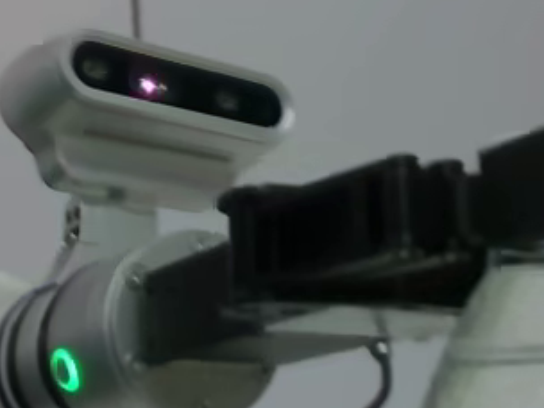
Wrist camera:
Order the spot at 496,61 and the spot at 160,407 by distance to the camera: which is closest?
The spot at 160,407
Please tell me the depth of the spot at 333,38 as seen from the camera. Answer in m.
0.783 m
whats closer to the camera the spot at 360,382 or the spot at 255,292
The spot at 255,292
